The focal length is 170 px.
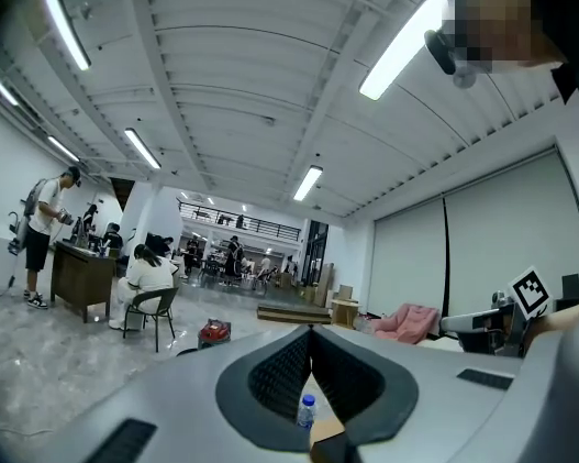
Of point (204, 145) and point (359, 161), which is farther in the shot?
point (204, 145)

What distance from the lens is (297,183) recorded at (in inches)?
127.10

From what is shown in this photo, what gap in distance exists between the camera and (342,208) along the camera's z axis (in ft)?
13.293

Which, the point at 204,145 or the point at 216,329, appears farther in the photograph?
the point at 204,145

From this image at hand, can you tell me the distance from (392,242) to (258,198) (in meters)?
3.237

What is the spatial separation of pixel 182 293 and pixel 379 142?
4.806 metres

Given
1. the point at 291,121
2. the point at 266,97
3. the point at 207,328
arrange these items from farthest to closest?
the point at 291,121 > the point at 266,97 > the point at 207,328

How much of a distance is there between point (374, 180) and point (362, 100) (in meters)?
1.573

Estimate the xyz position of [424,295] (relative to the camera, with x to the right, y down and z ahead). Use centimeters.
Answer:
(198.0, 92.5, 188.1)

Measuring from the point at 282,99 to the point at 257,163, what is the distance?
4.599 feet

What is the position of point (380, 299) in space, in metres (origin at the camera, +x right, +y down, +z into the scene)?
(1.737, 1.304, 2.742)

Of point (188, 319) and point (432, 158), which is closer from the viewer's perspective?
point (432, 158)

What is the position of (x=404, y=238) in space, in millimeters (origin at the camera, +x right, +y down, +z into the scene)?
(2074, 95, 2586)

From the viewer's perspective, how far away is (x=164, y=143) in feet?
8.503

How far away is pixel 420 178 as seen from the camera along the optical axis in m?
2.143

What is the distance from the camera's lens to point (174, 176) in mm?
3742

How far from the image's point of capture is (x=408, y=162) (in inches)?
79.91

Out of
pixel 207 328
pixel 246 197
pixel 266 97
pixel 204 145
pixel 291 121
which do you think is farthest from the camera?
pixel 246 197

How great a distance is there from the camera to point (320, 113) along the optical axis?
1585 mm

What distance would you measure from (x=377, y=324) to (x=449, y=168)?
7.921ft

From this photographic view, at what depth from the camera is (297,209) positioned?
4308mm

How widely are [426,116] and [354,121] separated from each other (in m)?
0.839

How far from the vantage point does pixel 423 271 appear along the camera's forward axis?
202.7cm
